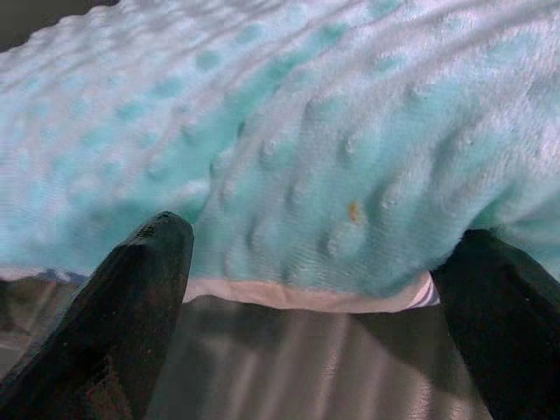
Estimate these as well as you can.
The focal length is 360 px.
**Please report the distance between the lens and the pillow near (288,148). Answer in centimetres. Answer in a sentence.**
That's 10.2 centimetres.

**Of the two, the spot at (61,191) and the spot at (359,232), which one is farther back? Answer in a sentence.**
The spot at (61,191) is further.

**ok so the spot at (339,137) and the spot at (14,163), which one is further away from the camera in this shot
Answer in a sentence.**
It would be the spot at (14,163).

**What's the distance from my viewpoint to the spot at (488,64), in centimetres? Tell me briefly.**
Roughly 8.2 centimetres.

**Between the spot at (53,343) and the spot at (463,26), which is nearer the lens? Tell me briefly.**
The spot at (53,343), it seems.

**Now find how far the spot at (488,64) is from the pillow near (288,148). Answer in centimetres. Tell me briefly.**
Around 5.4 centimetres.

